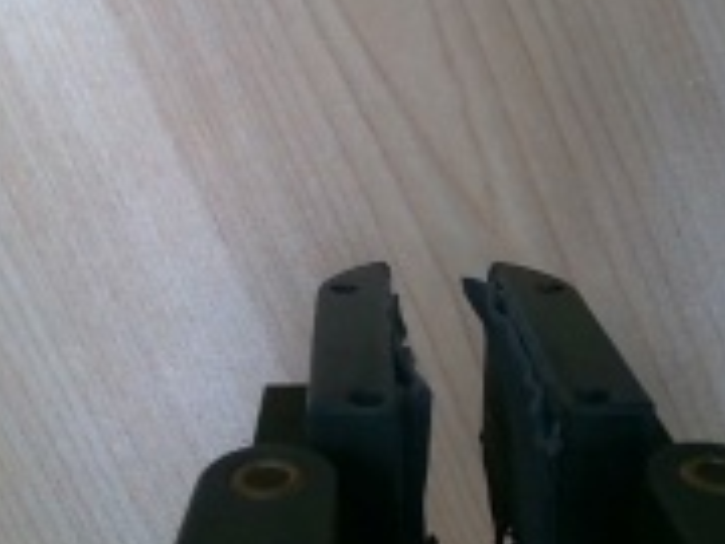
Is the surface at (557,10) less than 5 cm from the camera? Reply YES or NO. -> NO
What is the distance between the surface at (586,344) and the surface at (388,22), measured point to point? -> Around 6.8 cm.
Which lies at a shorter distance from the camera: the surface at (529,388) or the surface at (251,110)? -> Looks like the surface at (529,388).
Depth reading at the surface at (388,22)? -> 13.0 cm, roughly.
Identify the one closer to the camera: the surface at (6,207) or the surface at (586,344). -> the surface at (586,344)
Now find how far the surface at (529,388) is from the surface at (557,10). -> Looks like 7.0 cm.
What depth does the camera see the surface at (368,413) at? -> I'd say 7.3 cm.
